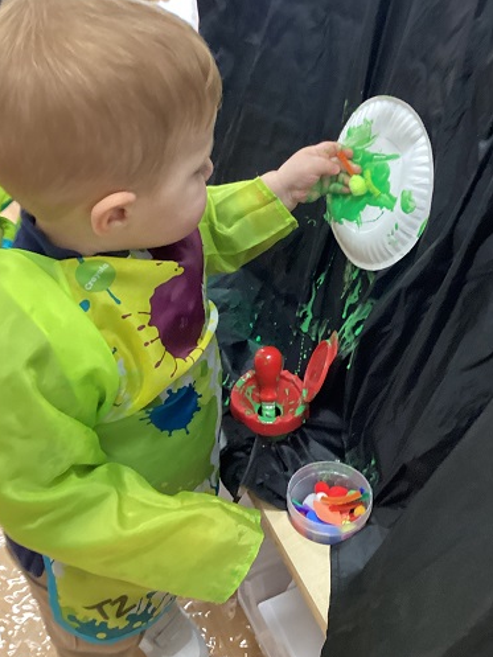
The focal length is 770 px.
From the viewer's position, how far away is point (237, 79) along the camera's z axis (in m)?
1.01

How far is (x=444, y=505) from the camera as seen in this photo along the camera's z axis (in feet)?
2.04

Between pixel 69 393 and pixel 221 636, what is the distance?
603 mm

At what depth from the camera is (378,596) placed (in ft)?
2.32

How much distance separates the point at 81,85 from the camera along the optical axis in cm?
52

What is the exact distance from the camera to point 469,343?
65cm

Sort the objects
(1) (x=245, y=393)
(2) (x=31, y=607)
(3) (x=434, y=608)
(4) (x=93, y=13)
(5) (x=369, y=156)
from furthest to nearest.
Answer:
(2) (x=31, y=607) > (1) (x=245, y=393) > (5) (x=369, y=156) > (3) (x=434, y=608) > (4) (x=93, y=13)

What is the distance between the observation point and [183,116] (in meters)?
0.57

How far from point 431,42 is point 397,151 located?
0.37ft

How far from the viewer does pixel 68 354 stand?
1.95 feet

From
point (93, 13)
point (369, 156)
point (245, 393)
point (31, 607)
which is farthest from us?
point (31, 607)

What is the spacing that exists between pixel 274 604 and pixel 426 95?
2.10 feet

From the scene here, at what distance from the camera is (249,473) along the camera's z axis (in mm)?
881

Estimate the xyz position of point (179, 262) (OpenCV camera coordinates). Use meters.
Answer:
(-0.06, -0.06, 0.69)

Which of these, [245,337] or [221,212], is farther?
[245,337]

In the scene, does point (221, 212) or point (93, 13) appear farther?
point (221, 212)

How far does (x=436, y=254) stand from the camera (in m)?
0.68

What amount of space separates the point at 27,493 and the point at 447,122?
1.52 feet

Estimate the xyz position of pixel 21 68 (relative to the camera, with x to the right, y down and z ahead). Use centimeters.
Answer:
(-15, -18, 52)

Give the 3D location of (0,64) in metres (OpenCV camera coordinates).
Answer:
(-0.17, -0.18, 0.52)

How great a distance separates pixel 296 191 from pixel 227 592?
40cm

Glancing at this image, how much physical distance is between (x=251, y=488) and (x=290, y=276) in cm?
27
